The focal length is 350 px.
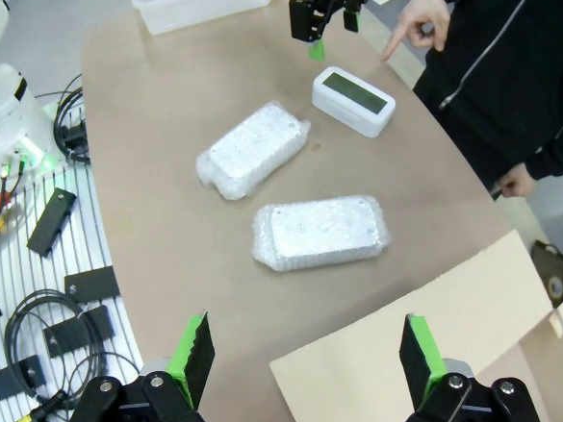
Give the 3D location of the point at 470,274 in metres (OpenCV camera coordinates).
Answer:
(0.211, 0.070, 0.348)

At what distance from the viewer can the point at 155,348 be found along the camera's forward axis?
1.364 ft

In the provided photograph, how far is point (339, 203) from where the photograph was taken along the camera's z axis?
1.488 ft

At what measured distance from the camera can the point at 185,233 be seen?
0.487 m

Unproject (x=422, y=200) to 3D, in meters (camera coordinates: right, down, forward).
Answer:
(0.222, -0.018, 0.519)

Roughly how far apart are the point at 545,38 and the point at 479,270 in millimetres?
416

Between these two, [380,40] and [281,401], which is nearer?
[281,401]

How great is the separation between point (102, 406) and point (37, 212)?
0.748 meters

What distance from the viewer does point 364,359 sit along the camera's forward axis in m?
0.310

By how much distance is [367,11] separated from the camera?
7.128ft

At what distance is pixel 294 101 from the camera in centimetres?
59.8

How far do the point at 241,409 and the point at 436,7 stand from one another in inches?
25.76

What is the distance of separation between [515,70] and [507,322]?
43.7cm

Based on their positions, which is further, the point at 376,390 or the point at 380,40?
the point at 380,40

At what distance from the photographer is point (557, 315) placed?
1.100ft

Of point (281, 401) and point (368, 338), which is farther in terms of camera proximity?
point (281, 401)

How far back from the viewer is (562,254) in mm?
1435

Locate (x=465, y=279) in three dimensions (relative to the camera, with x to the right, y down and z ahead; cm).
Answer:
(20.4, 7.5, 34.6)

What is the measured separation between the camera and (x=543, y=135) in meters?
0.522

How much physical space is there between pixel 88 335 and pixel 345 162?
0.538 metres

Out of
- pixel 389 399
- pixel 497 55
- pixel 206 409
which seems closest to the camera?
pixel 389 399

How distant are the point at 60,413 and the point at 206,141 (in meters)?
0.562

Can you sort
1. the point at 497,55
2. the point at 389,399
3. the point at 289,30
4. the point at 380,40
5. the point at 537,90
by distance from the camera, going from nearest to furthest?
the point at 389,399, the point at 537,90, the point at 497,55, the point at 289,30, the point at 380,40
